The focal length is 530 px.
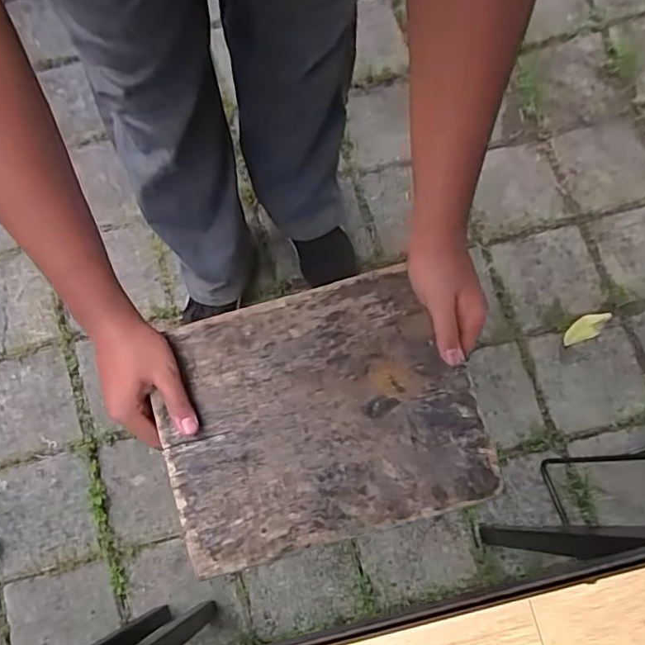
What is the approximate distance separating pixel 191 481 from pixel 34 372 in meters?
0.715

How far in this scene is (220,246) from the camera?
0.931m

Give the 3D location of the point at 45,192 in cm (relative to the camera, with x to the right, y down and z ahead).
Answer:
(-21.4, -9.4, 42.7)

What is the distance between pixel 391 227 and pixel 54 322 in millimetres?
714

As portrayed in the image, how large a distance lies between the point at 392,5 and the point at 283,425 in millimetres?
1205

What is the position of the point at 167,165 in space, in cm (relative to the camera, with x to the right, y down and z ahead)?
(-21.6, -20.4, 78.0)

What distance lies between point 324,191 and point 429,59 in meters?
0.579

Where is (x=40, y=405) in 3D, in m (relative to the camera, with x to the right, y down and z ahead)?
(-0.550, 0.169, 0.999)

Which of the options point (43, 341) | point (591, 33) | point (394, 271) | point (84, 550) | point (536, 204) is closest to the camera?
point (394, 271)

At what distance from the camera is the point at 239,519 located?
45.8 centimetres

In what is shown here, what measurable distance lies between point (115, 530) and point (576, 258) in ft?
3.496

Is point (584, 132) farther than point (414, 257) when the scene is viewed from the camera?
Yes

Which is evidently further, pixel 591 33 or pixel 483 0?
pixel 591 33

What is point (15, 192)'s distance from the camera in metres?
0.414

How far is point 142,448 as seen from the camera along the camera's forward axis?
0.985 meters

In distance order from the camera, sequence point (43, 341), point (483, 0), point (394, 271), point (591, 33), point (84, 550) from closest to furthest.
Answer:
1. point (483, 0)
2. point (394, 271)
3. point (84, 550)
4. point (43, 341)
5. point (591, 33)

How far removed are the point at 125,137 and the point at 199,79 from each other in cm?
15.9

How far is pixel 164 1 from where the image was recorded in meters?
0.628

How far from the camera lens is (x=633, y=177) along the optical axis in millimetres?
1262

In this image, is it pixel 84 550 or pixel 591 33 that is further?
pixel 591 33

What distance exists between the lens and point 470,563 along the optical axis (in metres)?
0.898

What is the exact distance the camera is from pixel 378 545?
35.93 inches

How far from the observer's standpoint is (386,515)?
0.460 m
